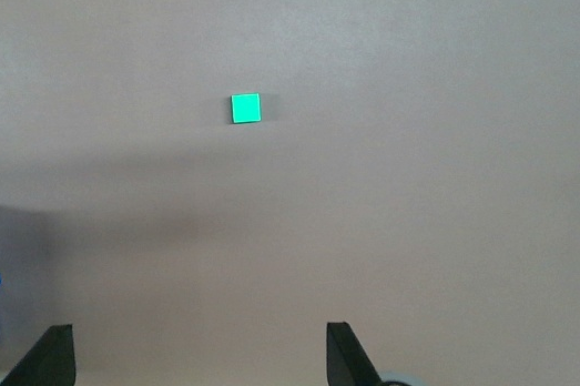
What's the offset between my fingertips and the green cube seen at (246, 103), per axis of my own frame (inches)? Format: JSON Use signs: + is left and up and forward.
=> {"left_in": -1.5, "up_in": 4.2, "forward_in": 16.4}
